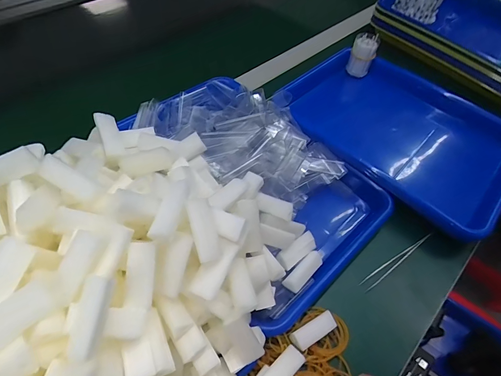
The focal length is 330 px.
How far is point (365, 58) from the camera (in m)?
0.56
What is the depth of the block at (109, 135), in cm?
31.5
